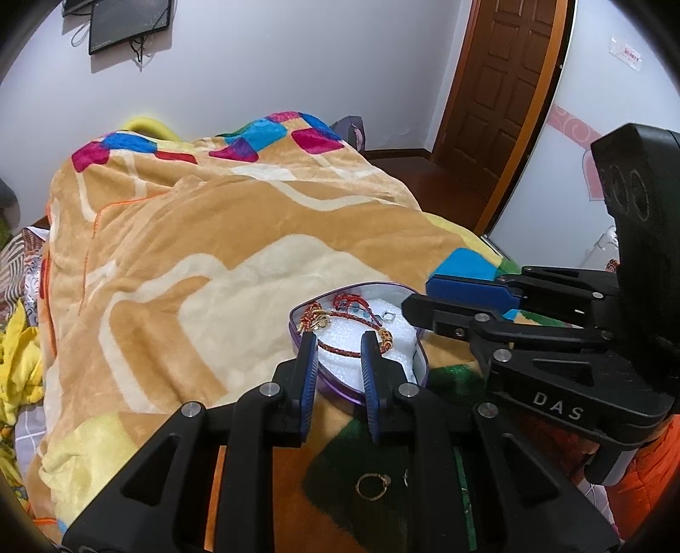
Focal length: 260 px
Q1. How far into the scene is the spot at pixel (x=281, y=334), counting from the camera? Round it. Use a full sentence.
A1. Measured from the camera, the spot at pixel (x=281, y=334) is 0.20 m away.

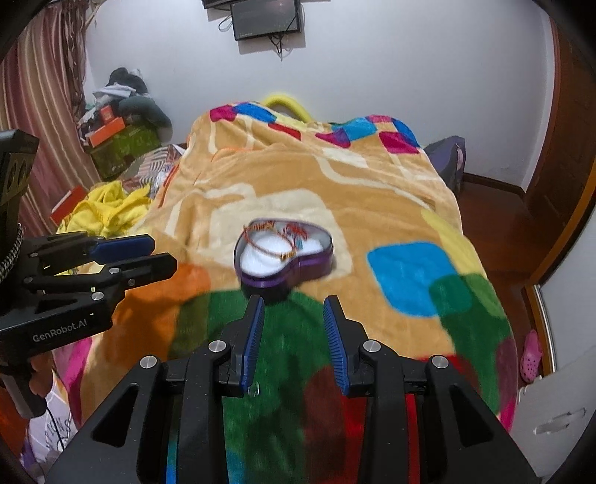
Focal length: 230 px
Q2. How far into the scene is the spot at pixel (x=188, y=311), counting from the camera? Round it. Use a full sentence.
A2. Measured from the camera, the spot at pixel (x=188, y=311) is 0.21 m away.

